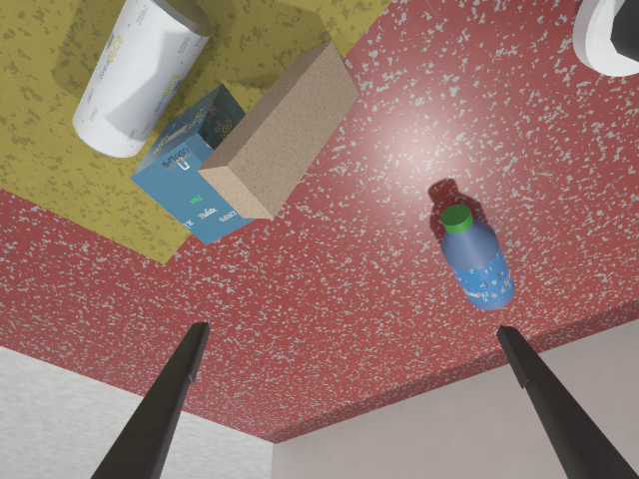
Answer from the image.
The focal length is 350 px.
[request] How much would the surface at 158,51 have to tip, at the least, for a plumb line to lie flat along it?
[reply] 77 deg
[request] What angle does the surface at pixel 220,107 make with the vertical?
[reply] 0 deg
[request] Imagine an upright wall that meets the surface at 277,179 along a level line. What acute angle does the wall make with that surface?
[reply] 35 deg
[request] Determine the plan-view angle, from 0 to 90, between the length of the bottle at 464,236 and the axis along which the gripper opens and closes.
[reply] 58 deg
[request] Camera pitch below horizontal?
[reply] 48 deg
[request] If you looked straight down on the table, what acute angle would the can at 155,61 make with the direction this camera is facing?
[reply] 44 deg
